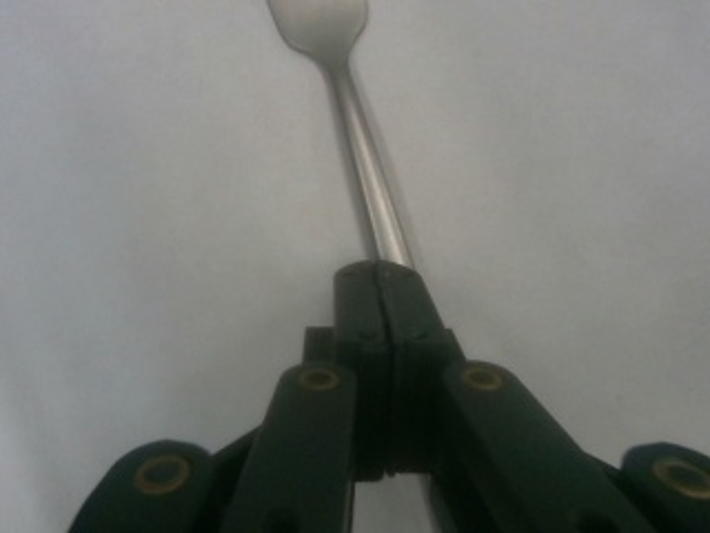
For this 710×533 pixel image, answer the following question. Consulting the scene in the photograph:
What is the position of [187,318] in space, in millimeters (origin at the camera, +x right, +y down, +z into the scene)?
(-41, 13, 115)

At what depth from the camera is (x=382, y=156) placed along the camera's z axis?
0.119m

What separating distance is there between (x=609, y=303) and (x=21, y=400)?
5.63 inches

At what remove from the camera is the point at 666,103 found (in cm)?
12.0

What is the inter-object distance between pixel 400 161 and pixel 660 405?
0.270 ft

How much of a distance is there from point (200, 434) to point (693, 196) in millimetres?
129

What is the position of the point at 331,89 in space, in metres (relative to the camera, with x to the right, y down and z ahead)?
(-0.006, -0.044, 0.120)

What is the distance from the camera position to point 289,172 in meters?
0.118

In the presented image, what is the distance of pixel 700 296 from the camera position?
0.116 meters

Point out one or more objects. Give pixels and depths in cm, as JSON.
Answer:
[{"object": "white table cover", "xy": [83, 167], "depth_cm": 11.9}]

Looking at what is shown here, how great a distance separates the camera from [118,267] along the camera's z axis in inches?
4.57

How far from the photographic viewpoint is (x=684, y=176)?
11.8 centimetres

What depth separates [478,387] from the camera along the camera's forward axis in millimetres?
70

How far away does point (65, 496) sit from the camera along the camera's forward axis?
0.110 meters

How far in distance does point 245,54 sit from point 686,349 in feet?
0.418
